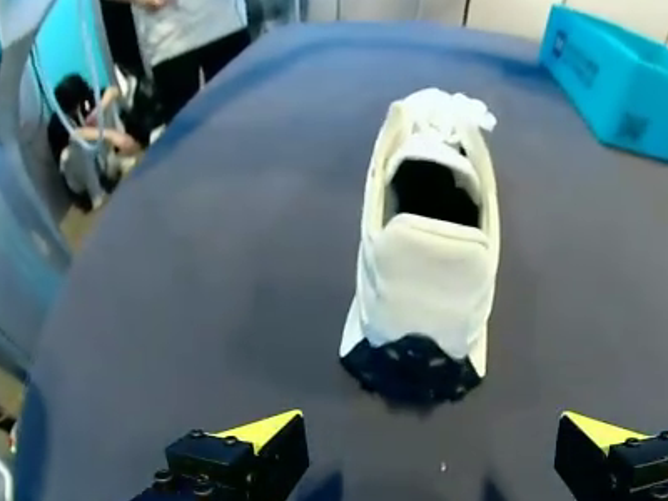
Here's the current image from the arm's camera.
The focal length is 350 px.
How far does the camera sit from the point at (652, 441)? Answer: approximately 4.9 cm
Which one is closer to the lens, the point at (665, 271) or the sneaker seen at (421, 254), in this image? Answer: the sneaker seen at (421, 254)
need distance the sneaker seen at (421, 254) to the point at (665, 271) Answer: approximately 29.3 cm
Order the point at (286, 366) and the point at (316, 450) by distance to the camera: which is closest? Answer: the point at (316, 450)
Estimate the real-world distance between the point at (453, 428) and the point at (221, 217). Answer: approximately 27.0 cm
